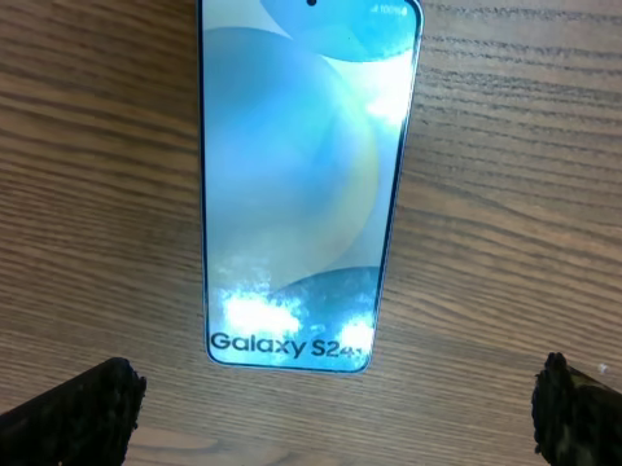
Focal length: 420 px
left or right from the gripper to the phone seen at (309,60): left
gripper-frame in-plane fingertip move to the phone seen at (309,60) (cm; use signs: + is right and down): -1.1, -6.2
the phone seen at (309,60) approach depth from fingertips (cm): 8.4
